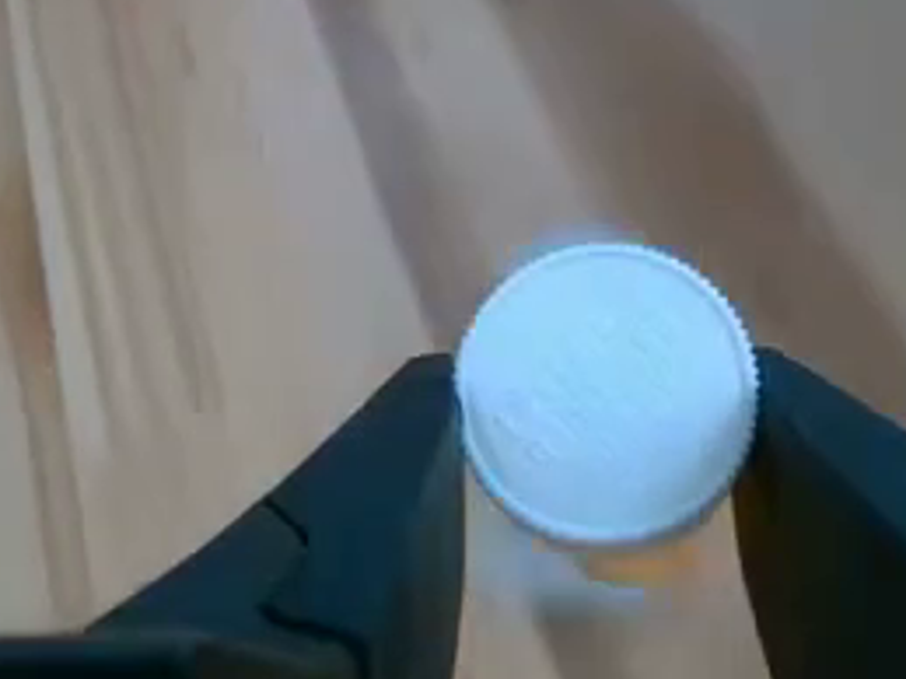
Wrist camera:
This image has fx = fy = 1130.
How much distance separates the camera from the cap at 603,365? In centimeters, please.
9.6

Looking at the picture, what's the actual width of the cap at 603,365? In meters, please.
0.025

